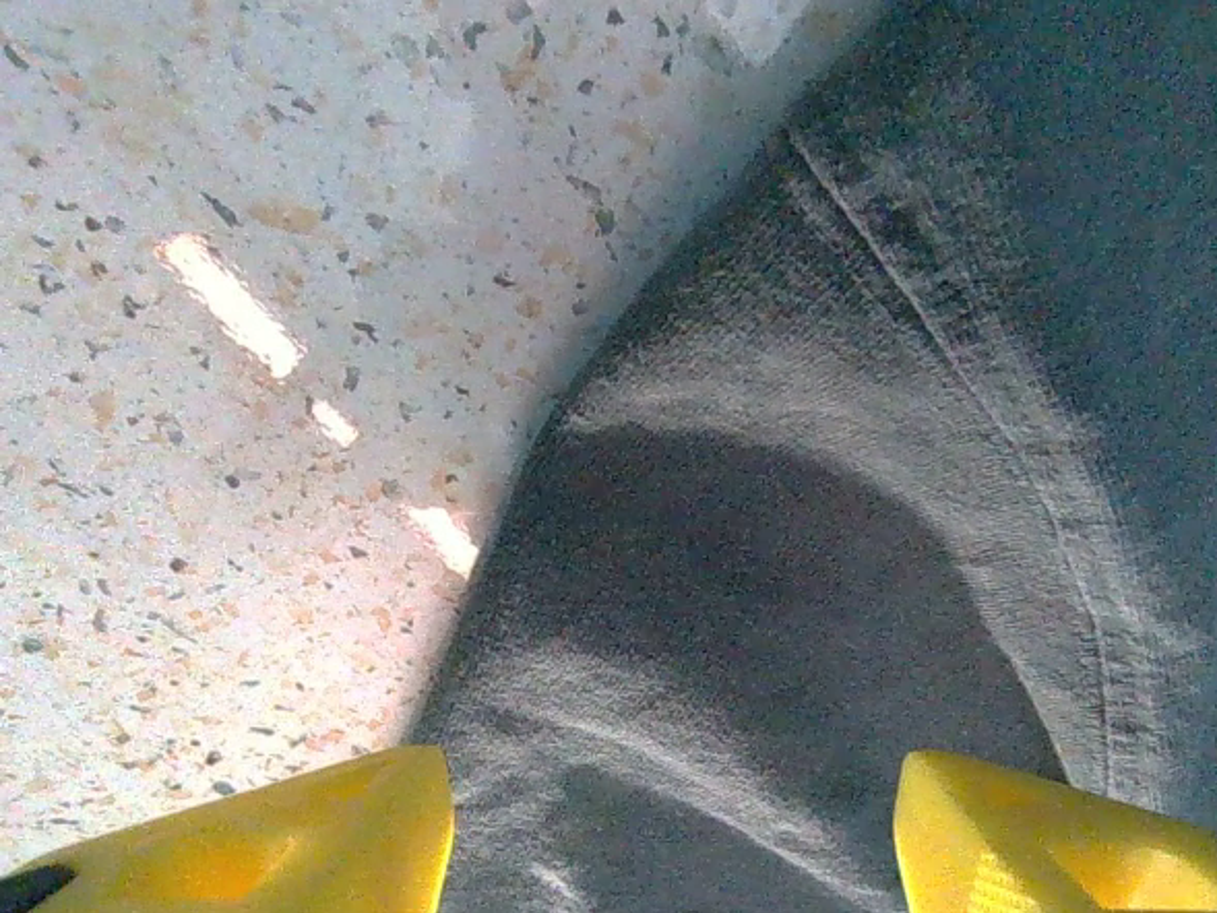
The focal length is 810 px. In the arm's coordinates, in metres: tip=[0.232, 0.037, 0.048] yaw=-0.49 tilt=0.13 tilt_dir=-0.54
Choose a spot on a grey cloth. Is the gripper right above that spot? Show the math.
Grey cloth: pixel (819, 538)
Going straight down, the gripper lands at: (640, 598)
Gap right in the picture: about 0.028 m
Gap up in the picture: about 0.008 m
Picture right, in the arm's axes = (cos(yaw), sin(yaw)) = (cos(-0.49), sin(-0.49)) = (0.882, -0.471)
Picture up, in the arm's axes = (-sin(yaw), cos(yaw)) = (0.471, 0.882)
Move = gap right * picture right + gap up * picture up = 0.028 * (0.882, -0.471) + 0.008 * (0.471, 0.882) = (0.028, -0.006) m
New position = tip + move = (0.232, 0.037) + (0.028, -0.006) = (0.260, 0.031) m
Length of the move = sqrt(0.028^2 + (-0.006)^2) = 0.029 m
Lined up (within 0.02 m)? 0.029 >= 0.02, so no
